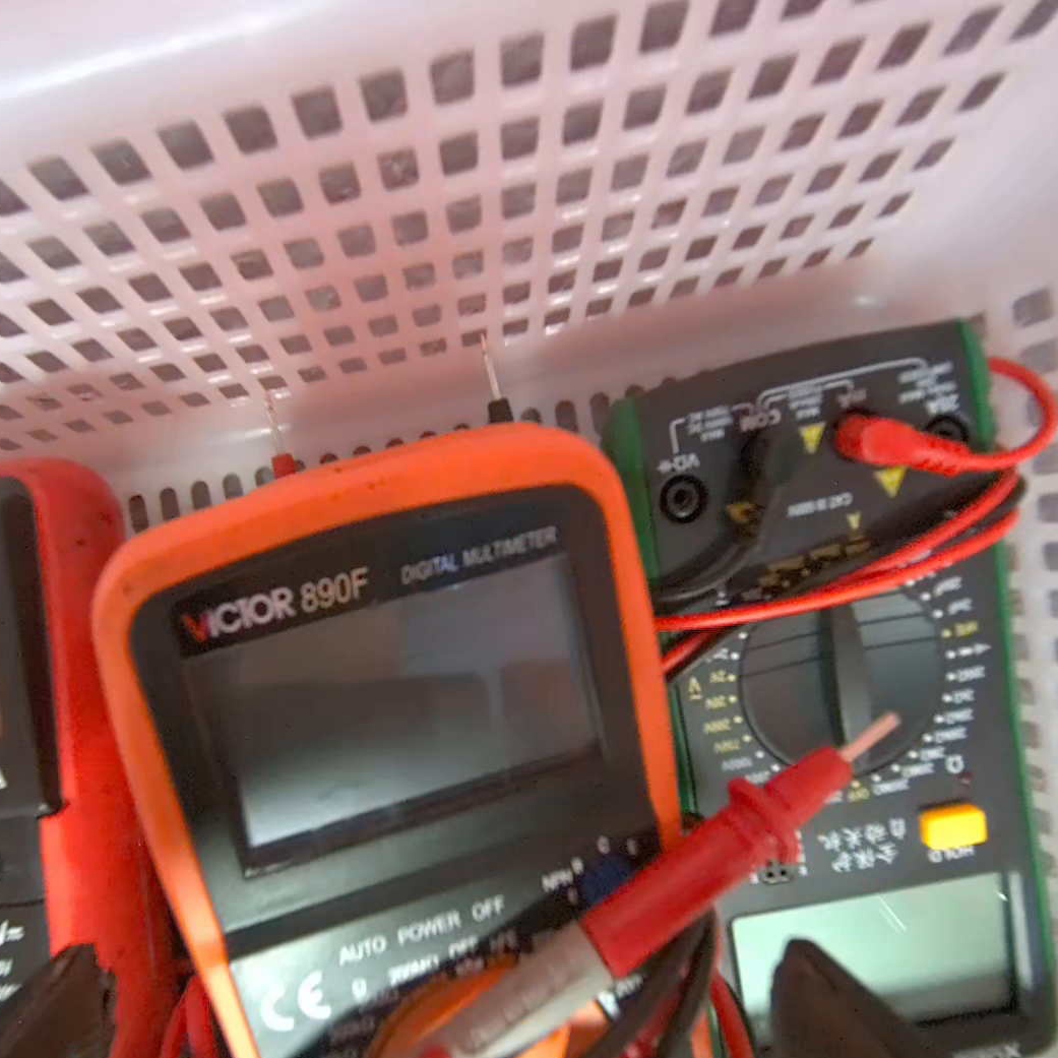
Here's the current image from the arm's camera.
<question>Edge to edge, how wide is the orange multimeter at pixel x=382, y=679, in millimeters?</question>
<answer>81 millimeters</answer>
